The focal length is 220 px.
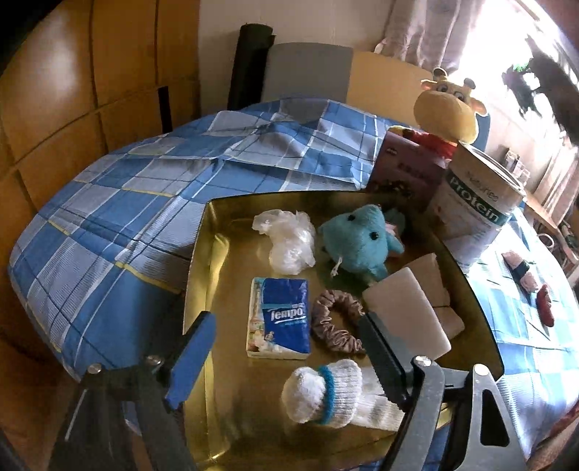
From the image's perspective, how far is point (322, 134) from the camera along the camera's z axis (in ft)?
1.821

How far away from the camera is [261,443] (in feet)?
0.393

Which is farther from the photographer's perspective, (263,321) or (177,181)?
(177,181)

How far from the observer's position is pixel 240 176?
39.3 centimetres

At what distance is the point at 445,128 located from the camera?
0.238 metres

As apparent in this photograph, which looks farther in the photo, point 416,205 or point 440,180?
point 416,205

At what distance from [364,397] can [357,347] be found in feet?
0.155

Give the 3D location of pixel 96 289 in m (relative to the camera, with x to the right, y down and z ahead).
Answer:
(-0.249, 0.063, 0.202)

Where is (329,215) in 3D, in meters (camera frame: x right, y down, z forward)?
(0.055, -0.027, 0.303)

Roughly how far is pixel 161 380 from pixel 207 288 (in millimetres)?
171

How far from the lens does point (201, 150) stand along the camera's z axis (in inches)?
19.10

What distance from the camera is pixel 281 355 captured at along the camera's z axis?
16.6 cm

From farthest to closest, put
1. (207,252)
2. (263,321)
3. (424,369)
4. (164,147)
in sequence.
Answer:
1. (164,147)
2. (207,252)
3. (263,321)
4. (424,369)

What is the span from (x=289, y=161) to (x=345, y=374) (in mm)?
402

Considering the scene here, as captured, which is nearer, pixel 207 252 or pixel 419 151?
pixel 207 252

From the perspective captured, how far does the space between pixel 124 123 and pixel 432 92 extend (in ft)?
3.388

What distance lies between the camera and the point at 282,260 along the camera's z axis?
0.214 metres

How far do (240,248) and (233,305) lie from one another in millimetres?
78

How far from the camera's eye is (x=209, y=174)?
39.5cm

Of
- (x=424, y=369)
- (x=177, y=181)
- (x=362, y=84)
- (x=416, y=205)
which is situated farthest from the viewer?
(x=362, y=84)

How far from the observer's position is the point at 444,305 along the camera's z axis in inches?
7.59

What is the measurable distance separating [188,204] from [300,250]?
0.217m

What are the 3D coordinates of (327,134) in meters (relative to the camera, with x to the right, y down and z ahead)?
(0.101, -0.273, 0.557)
